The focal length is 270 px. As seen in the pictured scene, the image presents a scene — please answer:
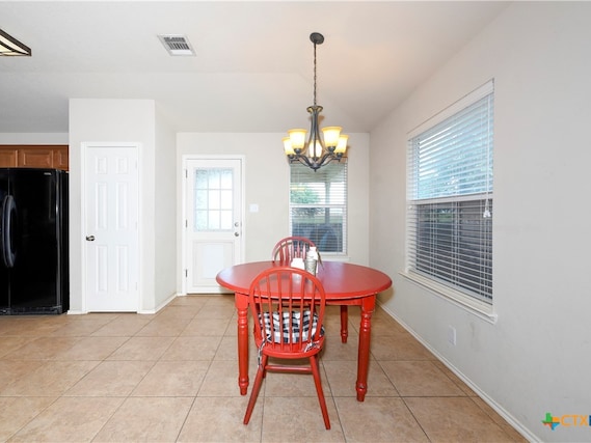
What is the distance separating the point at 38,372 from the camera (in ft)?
6.79

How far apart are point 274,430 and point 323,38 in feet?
8.67

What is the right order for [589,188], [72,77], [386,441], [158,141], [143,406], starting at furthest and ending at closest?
[158,141], [72,77], [143,406], [386,441], [589,188]

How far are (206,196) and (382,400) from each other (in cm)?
346

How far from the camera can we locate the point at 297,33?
208cm

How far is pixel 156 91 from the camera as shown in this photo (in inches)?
121

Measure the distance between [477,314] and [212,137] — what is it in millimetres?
3879

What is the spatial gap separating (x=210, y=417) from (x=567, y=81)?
2544 mm

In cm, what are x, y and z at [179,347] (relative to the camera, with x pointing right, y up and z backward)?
(-105, -114, -249)

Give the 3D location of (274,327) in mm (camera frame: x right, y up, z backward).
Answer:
(-127, -652, -1689)

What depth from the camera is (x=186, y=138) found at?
4.13 metres

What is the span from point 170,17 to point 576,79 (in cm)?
240

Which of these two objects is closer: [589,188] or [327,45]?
[589,188]

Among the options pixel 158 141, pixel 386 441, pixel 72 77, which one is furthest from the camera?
pixel 158 141

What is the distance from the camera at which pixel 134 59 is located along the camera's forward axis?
2.51 m

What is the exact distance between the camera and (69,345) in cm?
250

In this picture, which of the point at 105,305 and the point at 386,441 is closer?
the point at 386,441

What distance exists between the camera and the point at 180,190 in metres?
4.13

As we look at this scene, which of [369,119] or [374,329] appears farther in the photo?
[369,119]

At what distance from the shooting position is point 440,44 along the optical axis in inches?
78.9

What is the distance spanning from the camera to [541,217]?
1.38 m

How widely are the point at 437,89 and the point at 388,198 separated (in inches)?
52.4

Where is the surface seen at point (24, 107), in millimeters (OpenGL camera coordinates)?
(-3346, 1412, -3418)
